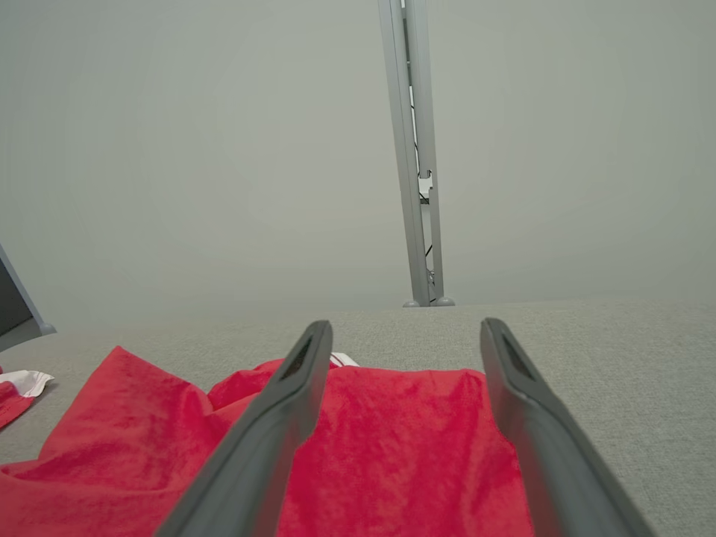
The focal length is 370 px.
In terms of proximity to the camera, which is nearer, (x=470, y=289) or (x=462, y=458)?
(x=462, y=458)

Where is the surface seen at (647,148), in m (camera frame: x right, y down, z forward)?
(0.488, -0.204, 0.559)

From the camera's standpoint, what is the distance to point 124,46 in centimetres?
67.8

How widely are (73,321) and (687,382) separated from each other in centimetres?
118.8

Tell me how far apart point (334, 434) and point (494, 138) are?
565 millimetres

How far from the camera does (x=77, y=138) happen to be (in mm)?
766

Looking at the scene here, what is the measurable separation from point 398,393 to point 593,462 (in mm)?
195

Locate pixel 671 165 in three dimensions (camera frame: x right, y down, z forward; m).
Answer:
(0.532, -0.176, 0.557)

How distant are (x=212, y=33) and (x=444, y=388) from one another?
69.4 cm

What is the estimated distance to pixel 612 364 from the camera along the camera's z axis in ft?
0.98

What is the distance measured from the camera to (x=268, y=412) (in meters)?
0.08

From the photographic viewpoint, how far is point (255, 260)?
0.79m

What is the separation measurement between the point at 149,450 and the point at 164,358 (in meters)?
0.21

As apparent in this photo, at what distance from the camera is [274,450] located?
70mm

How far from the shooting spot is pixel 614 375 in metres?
0.28

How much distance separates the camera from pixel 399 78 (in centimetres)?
61.2

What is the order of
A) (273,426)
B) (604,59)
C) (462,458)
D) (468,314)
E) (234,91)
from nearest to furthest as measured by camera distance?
(273,426) < (462,458) < (468,314) < (604,59) < (234,91)

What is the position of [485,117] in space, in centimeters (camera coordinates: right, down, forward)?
(21.9, -26.1, 60.9)

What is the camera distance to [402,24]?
1.928 ft

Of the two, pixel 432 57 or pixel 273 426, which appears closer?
pixel 273 426

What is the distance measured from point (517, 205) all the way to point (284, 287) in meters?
0.50

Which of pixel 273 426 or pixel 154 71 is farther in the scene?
pixel 154 71

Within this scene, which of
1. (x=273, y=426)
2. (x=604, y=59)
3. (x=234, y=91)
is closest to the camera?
(x=273, y=426)
